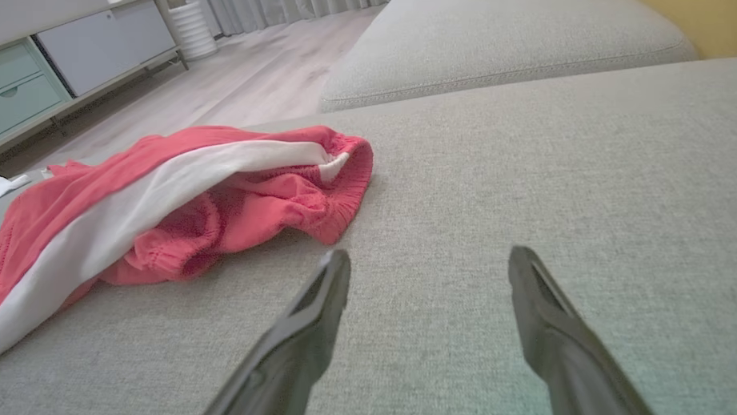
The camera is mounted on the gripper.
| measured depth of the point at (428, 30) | 65cm. |
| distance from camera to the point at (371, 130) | 33cm. |
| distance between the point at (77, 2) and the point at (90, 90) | 77cm. |
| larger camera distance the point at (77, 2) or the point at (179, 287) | The point at (77, 2). |
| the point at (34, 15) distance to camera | 235cm. |
